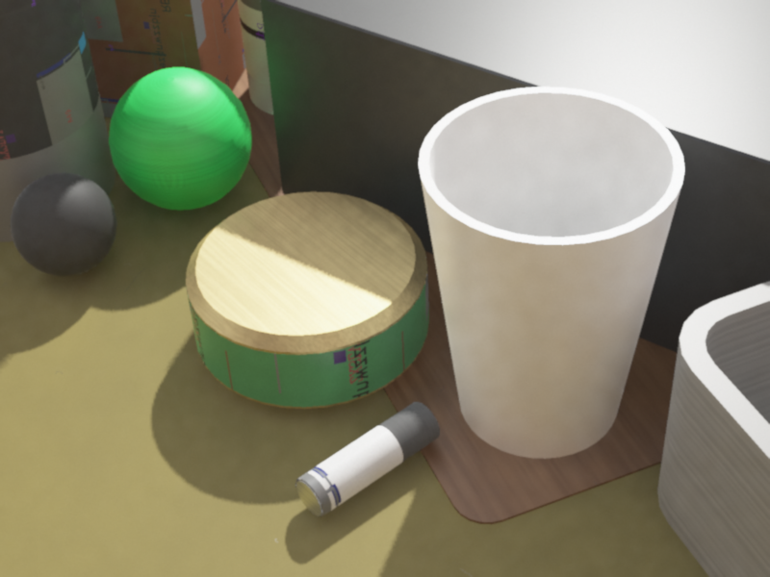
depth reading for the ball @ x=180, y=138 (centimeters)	52
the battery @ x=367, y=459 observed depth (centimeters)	43
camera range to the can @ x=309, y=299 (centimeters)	46
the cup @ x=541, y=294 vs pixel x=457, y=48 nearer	cup @ x=541, y=294
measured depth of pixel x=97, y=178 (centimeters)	55
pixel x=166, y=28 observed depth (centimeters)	57
